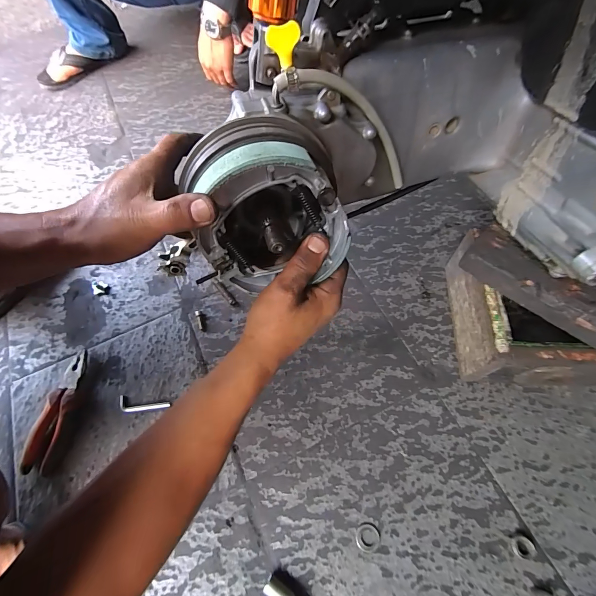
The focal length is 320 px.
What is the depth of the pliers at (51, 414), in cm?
48.9
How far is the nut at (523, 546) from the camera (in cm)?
38.3
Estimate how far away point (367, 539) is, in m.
0.396
